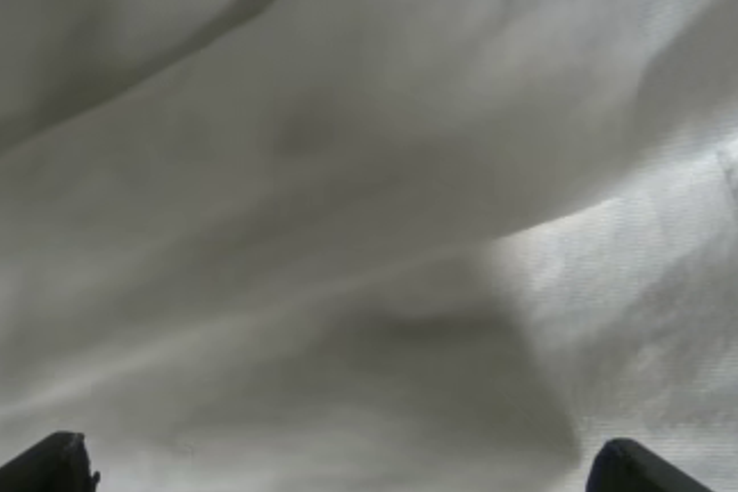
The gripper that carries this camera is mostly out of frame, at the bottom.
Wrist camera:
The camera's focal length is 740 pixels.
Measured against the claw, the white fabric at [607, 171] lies right.
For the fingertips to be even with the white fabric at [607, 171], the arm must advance 0.033 meters.
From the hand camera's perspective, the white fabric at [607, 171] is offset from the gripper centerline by 0.028 meters up.
